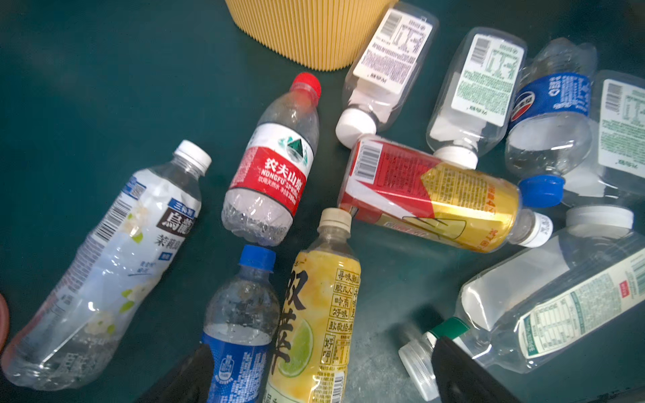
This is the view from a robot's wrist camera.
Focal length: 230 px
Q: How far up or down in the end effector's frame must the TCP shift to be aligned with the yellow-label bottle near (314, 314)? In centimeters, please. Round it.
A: down by 4 centimeters
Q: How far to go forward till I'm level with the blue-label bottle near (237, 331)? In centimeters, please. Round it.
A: ~6 centimeters
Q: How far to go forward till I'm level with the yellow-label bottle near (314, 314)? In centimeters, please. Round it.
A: ~6 centimeters
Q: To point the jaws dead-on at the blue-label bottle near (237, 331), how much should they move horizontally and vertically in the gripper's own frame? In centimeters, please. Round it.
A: left by 6 centimeters, then down by 6 centimeters
